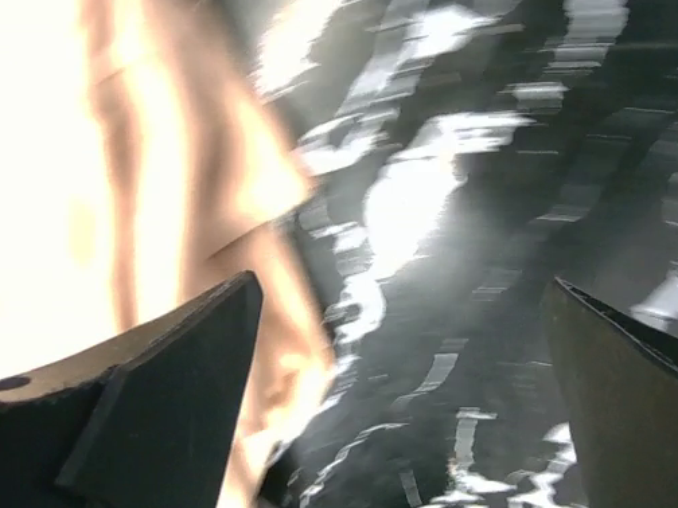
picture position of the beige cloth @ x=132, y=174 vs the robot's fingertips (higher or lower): higher
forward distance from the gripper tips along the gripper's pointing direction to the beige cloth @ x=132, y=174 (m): 0.067
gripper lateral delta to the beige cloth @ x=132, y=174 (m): 0.105 to the left
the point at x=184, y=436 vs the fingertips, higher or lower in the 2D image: lower
